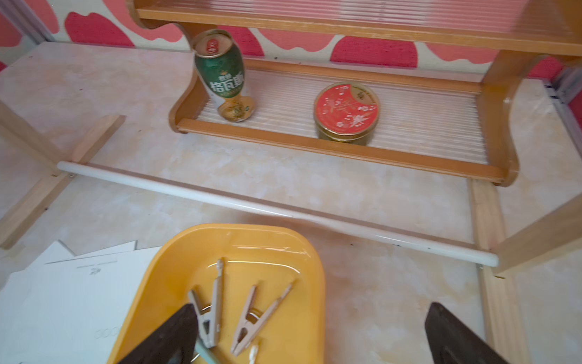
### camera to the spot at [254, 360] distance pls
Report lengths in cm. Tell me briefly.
In camera coordinates, the spot at [254, 360] has a depth of 23.0 cm.

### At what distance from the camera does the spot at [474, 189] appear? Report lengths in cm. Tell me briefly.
The camera sees the spot at [474, 189] at a depth of 30.3 cm.

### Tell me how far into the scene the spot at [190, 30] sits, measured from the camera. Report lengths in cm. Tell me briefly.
Measured from the camera, the spot at [190, 30] is 34.6 cm away.

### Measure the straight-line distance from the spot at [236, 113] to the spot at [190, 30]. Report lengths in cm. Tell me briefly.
The distance of the spot at [236, 113] from the spot at [190, 30] is about 11.9 cm.

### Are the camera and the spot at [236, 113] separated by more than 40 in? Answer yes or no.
no

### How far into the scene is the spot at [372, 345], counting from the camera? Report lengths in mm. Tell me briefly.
Along the camera's viewing axis, the spot at [372, 345] is 226 mm out.

